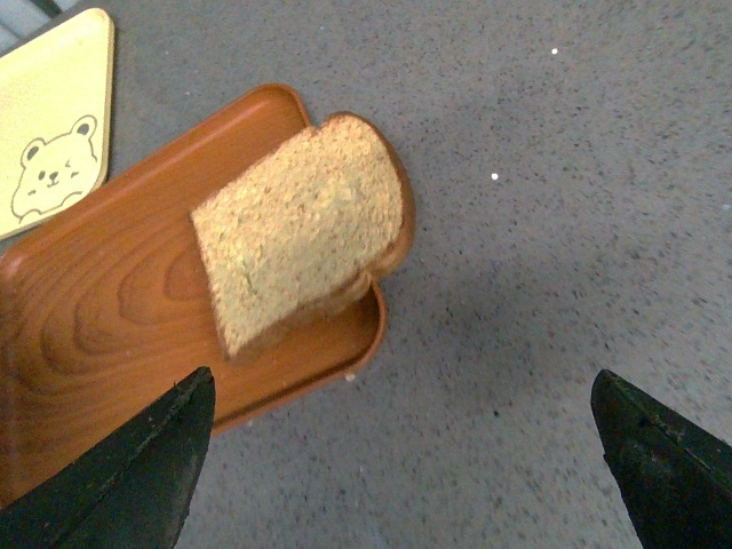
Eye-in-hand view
Between point 643,460 and point 364,373, the object deeper in the scene is point 364,373.
Comparing point 350,479 with point 165,524, the object at greater depth is point 350,479.
In camera coordinates, point 444,168 has a depth of 28 cm.
The estimated distance from point 643,460 to point 444,168 is 22 cm.
Comparing point 44,151 with point 635,392, the object at greater depth is point 44,151.
